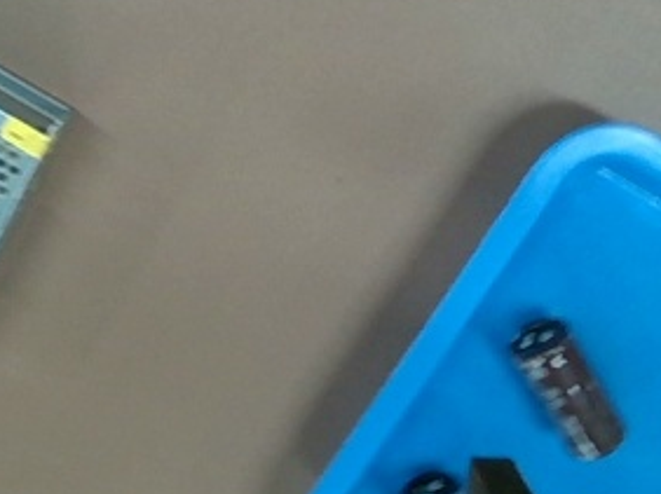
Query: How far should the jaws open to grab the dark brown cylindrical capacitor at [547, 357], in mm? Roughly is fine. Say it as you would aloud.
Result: twenty-six millimetres
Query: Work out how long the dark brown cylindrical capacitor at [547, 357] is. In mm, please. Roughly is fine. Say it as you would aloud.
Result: sixty-six millimetres
